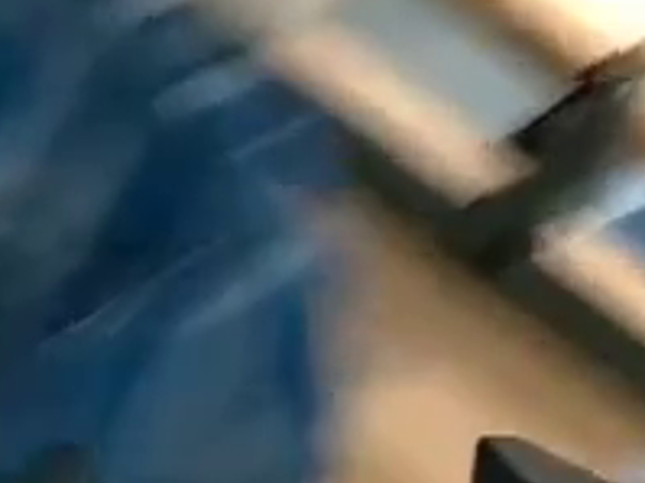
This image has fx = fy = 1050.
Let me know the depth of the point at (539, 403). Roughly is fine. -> 33 cm.
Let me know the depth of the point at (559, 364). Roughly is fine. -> 34 cm.
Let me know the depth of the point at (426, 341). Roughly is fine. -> 33 cm.
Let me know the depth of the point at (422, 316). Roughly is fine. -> 33 cm.
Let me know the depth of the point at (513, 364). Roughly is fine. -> 33 cm.
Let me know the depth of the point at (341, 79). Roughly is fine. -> 33 cm.
